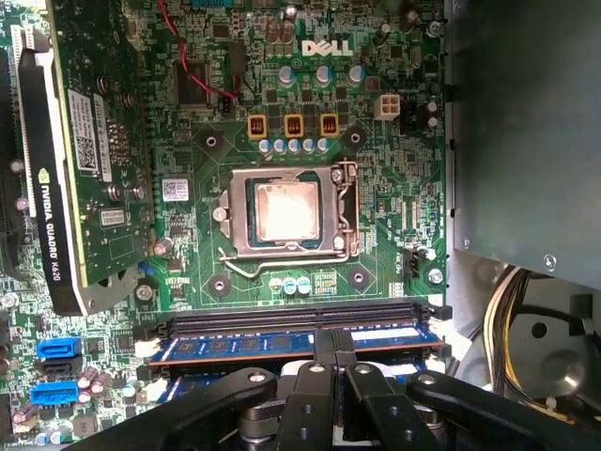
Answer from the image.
the surface at (28, 426) depth from viewpoint = 0.19 metres
estimated depth of the surface at (271, 188) = 0.19 metres
the surface at (457, 137) camera range = 0.21 metres
d(the surface at (486, 96), the surface at (410, 261)) = 0.09 metres
depth reading for the surface at (410, 261) = 0.20 metres
the surface at (486, 96) distance from viewpoint = 0.18 metres
depth of the surface at (121, 344) = 0.19 metres
